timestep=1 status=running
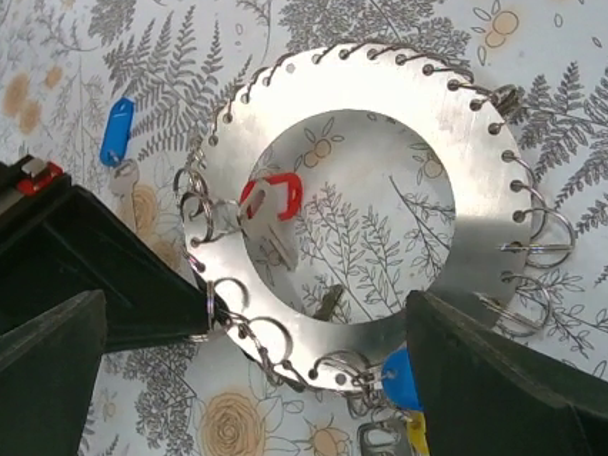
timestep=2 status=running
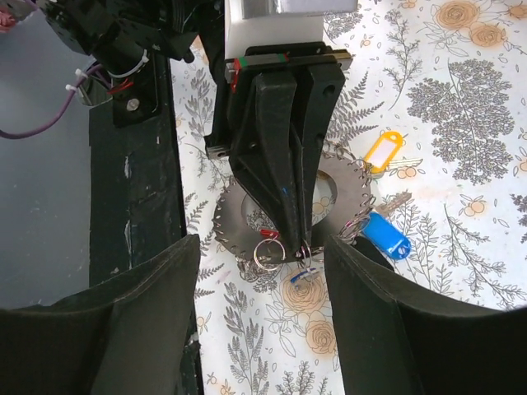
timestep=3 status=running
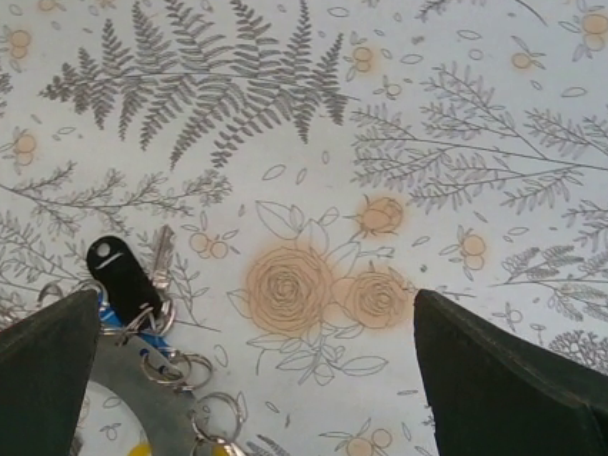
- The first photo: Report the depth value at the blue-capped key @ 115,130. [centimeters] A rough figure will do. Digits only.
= 38
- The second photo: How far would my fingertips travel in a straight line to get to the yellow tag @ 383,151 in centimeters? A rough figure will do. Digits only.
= 21
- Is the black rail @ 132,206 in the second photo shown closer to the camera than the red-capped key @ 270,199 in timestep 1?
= no
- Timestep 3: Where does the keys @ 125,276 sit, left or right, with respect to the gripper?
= left
